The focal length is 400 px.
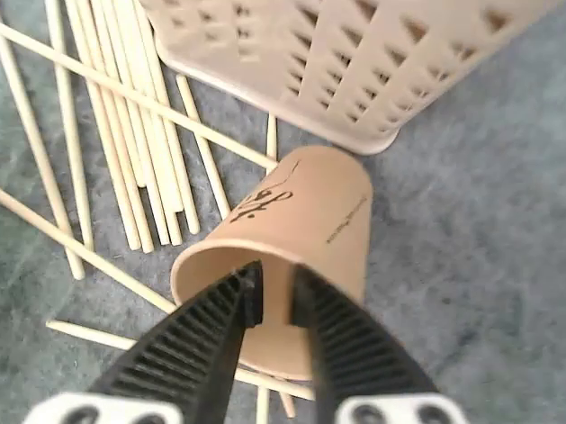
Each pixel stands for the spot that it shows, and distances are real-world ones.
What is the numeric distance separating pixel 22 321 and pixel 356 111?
7.99 inches

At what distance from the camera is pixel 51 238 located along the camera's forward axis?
22.1 centimetres

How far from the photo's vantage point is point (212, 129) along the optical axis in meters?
0.226

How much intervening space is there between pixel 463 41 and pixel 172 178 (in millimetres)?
158

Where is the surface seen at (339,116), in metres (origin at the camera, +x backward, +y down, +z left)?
(-0.203, -0.048, -0.028)

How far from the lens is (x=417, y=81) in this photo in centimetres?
14.3

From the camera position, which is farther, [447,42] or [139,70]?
[139,70]

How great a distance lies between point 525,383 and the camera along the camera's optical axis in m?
0.227

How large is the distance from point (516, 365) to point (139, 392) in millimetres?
223

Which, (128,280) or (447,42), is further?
(128,280)

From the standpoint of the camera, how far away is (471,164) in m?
0.234

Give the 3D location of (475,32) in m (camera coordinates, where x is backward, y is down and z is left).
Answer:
(-0.108, -0.048, -0.052)

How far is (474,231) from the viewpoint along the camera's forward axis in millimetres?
232

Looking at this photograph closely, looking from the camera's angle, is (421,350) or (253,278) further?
(421,350)

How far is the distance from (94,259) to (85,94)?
0.091 m

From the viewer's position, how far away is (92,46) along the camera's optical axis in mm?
228

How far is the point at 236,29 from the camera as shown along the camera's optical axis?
0.533ft

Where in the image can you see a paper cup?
(306, 212)
